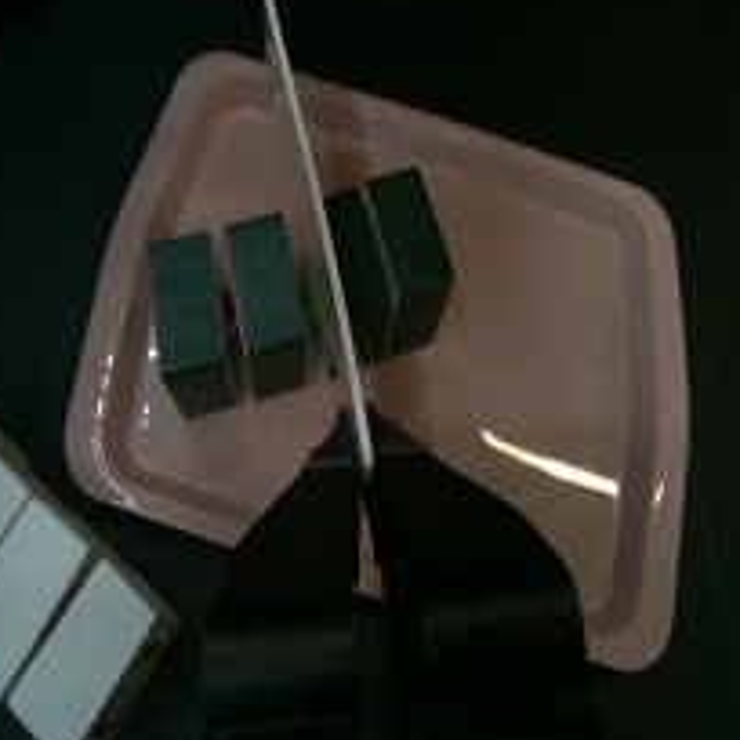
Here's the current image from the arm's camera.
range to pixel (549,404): 23.5 cm
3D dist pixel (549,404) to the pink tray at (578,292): 4.3 cm
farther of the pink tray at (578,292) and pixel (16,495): the pink tray at (578,292)
